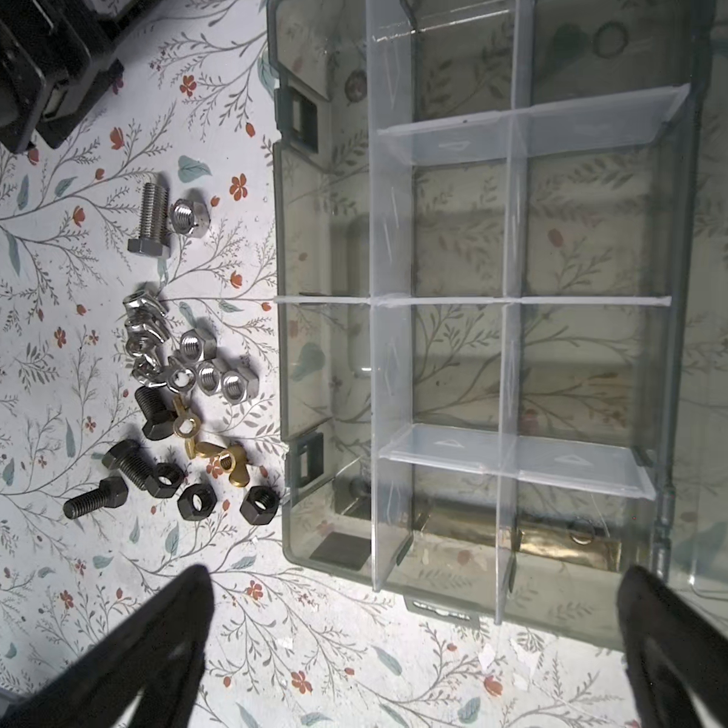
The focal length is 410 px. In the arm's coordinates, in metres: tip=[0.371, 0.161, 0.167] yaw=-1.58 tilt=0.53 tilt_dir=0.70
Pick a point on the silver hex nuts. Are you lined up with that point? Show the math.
Silver hex nuts: at (208, 371)
Going straight down, the gripper lands at: (490, 456)
Offset right in the picture ≈ -0.221 m
Offset up in the picture ≈ 0.023 m
Picture right, in the arm's axes = (cos(yaw), sin(yaw)) = (cos(-1.58), sin(-1.58)) = (-0.009, -1.000)
Picture up, in the arm's axes = (-sin(yaw), cos(yaw)) = (1.000, -0.009)
Move = offset right · picture right + offset up · picture up = -0.221 · (-0.009, -1.000) + 0.023 · (1.000, -0.009) = (0.025, 0.221) m
New position = tip + move = (0.371, 0.161) + (0.025, 0.221) = (0.396, 0.382) m
Distance to move = √(0.025² + 0.221²) = 0.222 m
Lined up (within 0.02 m)? 0.222 ≥ 0.02, so no
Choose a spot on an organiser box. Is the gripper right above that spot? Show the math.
Organiser box: at (325, 353)
Going straight down, the gripper lands at: (490, 456)
Offset right in the picture ≈ -0.122 m
Offset up in the picture ≈ 0.038 m
Picture right, in the arm's axes = (cos(yaw), sin(yaw)) = (cos(-1.58), sin(-1.58)) = (-0.009, -1.000)
Picture up, in the arm's axes = (-sin(yaw), cos(yaw)) = (1.000, -0.009)
Move = offset right · picture right + offset up · picture up = -0.122 · (-0.009, -1.000) + 0.038 · (1.000, -0.009) = (0.039, 0.122) m
New position = tip + move = (0.371, 0.161) + (0.039, 0.122) = (0.410, 0.283) m
Distance to move = √(0.039² + 0.122²) = 0.128 m
Lined up (within 0.02 m)? 0.128 ≥ 0.02, so no
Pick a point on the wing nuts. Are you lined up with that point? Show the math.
Wing nuts: at (214, 453)
Going straight down, the gripper lands at: (490, 456)
Offset right in the picture ≈ -0.214 m
Offset up in the picture ≈ -0.034 m
Picture right, in the arm's axes = (cos(yaw), sin(yaw)) = (cos(-1.58), sin(-1.58)) = (-0.009, -1.000)
Picture up, in the arm's axes = (-sin(yaw), cos(yaw)) = (1.000, -0.009)
Move = offset right · picture right + offset up · picture up = -0.214 · (-0.009, -1.000) + (-0.034) · (1.000, -0.009) = (-0.032, 0.214) m
New position = tip + move = (0.371, 0.161) + (-0.032, 0.214) = (0.339, 0.375) m
Distance to move = √((-0.032)² + 0.214²) = 0.216 m
Lined up (within 0.02 m)? 0.216 ≥ 0.02, so no
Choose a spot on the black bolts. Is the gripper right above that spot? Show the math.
Black bolts: at (132, 467)
Going straight down, the gripper lands at: (490, 456)
Offset right in the picture ≈ -0.301 m
Offset up in the picture ≈ -0.054 m
Picture right, in the arm's axes = (cos(yaw), sin(yaw)) = (cos(-1.58), sin(-1.58)) = (-0.009, -1.000)
Picture up, in the arm's axes = (-sin(yaw), cos(yaw)) = (1.000, -0.009)
Move = offset right · picture right + offset up · picture up = -0.301 · (-0.009, -1.000) + (-0.054) · (1.000, -0.009) = (-0.051, 0.301) m
New position = tip + move = (0.371, 0.161) + (-0.051, 0.301) = (0.320, 0.462) m
Distance to move = √((-0.051)² + 0.301²) = 0.305 m
Lined up (within 0.02 m)? 0.305 ≥ 0.02, so no
